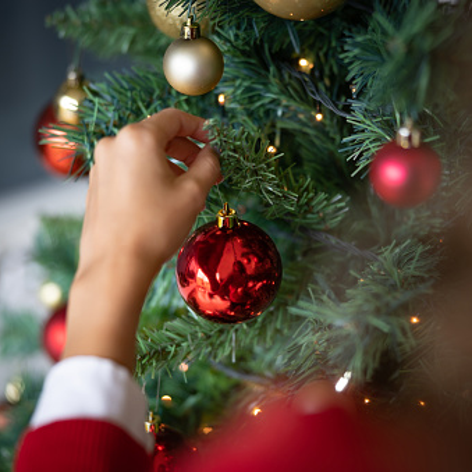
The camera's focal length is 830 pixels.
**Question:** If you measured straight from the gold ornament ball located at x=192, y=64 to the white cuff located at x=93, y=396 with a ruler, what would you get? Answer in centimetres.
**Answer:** 26.0 centimetres

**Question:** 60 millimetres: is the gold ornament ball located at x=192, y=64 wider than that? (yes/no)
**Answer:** no

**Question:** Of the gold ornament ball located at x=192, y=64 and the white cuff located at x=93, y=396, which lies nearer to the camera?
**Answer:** the white cuff

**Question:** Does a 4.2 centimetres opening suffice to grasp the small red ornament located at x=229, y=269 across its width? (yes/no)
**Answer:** no

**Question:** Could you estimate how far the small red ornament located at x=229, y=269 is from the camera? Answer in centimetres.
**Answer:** 60.5 centimetres

